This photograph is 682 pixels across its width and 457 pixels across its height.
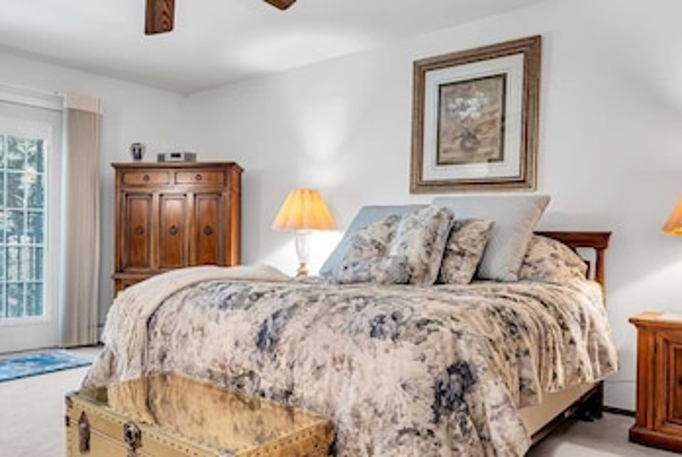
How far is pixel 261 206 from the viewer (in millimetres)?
5221

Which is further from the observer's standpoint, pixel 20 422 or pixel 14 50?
pixel 14 50

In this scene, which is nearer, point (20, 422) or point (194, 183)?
point (20, 422)

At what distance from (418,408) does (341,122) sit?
3342 mm

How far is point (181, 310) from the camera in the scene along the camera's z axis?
242cm

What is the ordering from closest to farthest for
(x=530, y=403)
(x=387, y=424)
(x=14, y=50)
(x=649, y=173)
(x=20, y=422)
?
(x=387, y=424)
(x=530, y=403)
(x=20, y=422)
(x=649, y=173)
(x=14, y=50)

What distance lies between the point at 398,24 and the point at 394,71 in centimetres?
42

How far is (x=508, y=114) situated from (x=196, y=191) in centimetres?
243

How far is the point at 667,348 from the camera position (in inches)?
121

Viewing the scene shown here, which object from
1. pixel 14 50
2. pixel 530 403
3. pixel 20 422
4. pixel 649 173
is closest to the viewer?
pixel 530 403

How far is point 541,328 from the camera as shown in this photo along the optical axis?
2440mm

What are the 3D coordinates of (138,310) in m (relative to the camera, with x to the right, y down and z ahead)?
(-0.91, 0.37, 2.51)

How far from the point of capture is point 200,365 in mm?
2288

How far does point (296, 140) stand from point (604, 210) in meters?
2.37

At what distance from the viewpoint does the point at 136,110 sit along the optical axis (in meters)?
5.38

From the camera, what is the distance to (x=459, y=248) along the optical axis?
3246 millimetres

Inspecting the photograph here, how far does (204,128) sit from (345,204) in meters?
1.87

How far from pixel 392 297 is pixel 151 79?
400 centimetres

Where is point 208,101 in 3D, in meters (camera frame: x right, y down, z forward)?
(-1.31, -1.25, 5.68)

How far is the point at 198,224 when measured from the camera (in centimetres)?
485

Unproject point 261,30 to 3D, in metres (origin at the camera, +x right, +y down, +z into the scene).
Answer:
(-0.57, -1.38, 4.13)

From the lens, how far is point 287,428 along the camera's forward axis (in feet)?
5.70

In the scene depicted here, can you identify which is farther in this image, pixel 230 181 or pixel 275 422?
pixel 230 181
